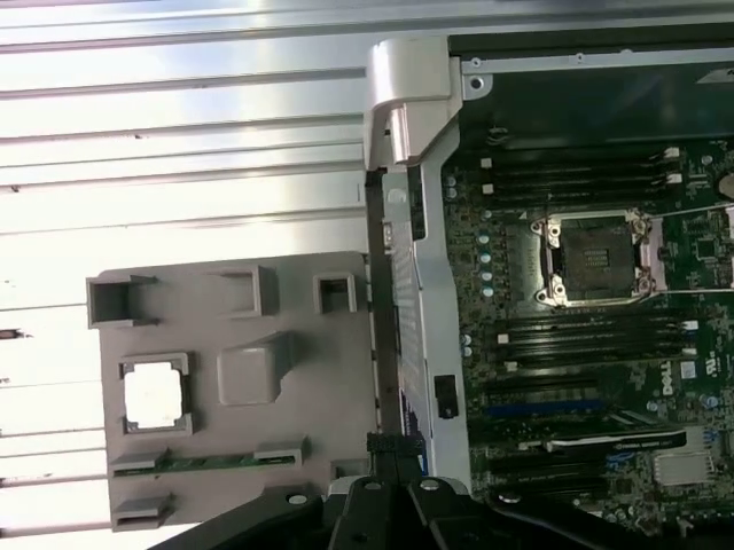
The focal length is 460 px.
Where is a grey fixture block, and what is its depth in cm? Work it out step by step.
Pixel: (250, 369)
Opposite edges: (252, 342), (256, 403)
Apparent size = sqrt((256 - 252)**2 + (403 - 342)**2) = 61 px
Real size ~ 3.0 cm
Distance from the camera = focal length * real size / apparent size = 460 * 3.0 / 61 = 22.6 cm
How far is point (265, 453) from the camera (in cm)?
33.9
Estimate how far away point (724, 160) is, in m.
0.369
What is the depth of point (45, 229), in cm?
37.1
